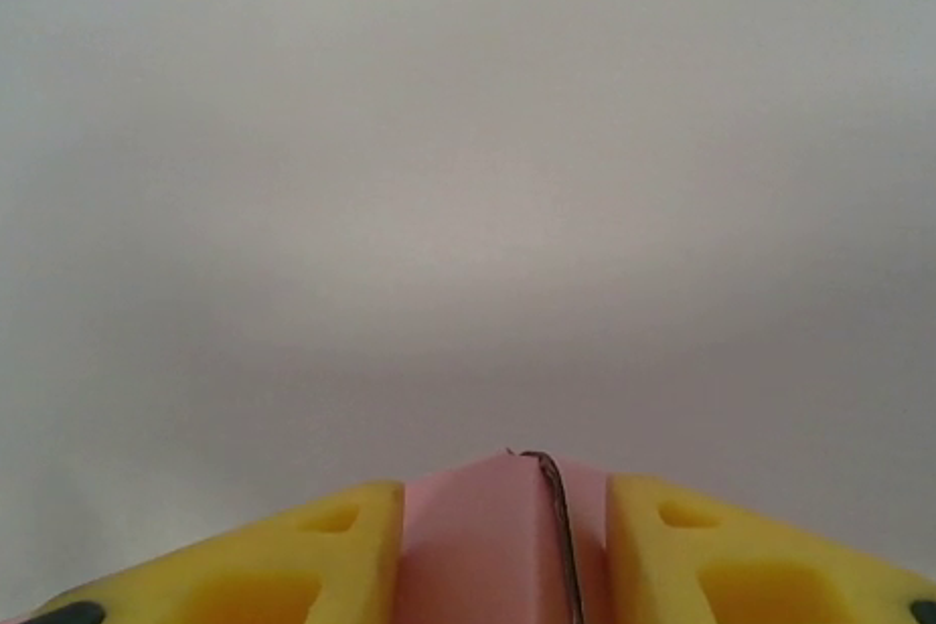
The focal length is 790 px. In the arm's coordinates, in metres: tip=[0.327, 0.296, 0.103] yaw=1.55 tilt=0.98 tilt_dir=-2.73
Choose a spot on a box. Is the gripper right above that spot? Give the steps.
Box: at (483, 580)
Spot straight below the gripper: (512, 512)
Gap right in the picture ≈ 0.000 m
Gap up in the picture ≈ -0.008 m
Picture right, in the arm's axes = (cos(yaw), sin(yaw)) = (cos(1.55), sin(1.55)) = (0.021, 1.000)
Picture up, in the arm's axes = (-sin(yaw), cos(yaw)) = (-1.000, 0.021)
Move = gap right × picture right + gap up × picture up = 0.000 × (0.021, 1.000) + (-0.008) × (-1.000, 0.021) = (0.008, 0.000) m
Target = tip + move = (0.327, 0.296) + (0.008, 0.000) = (0.335, 0.296) m
Length of the move = √(0.008² + 0.000²) = 0.008 m
Lined up (within 0.02 m)? 0.008 < 0.02, so yes
